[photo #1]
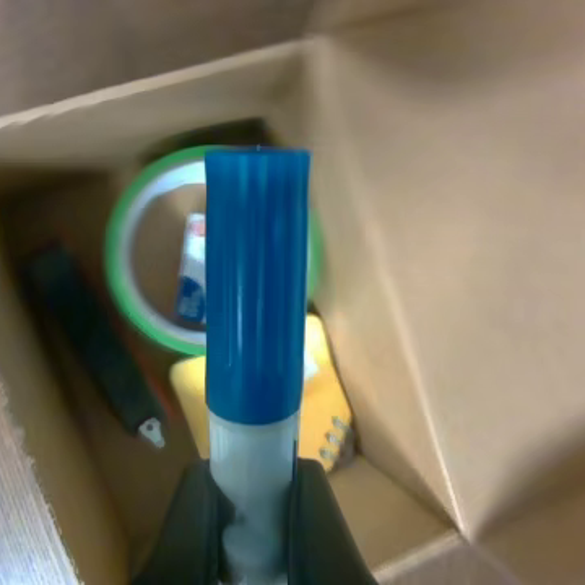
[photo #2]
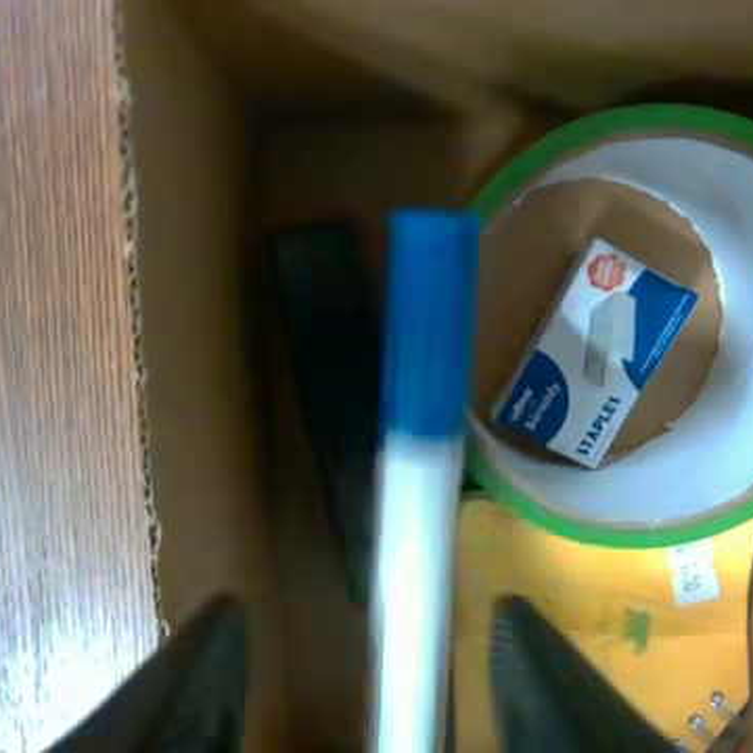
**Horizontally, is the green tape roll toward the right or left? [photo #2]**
right

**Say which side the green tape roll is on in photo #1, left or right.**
left

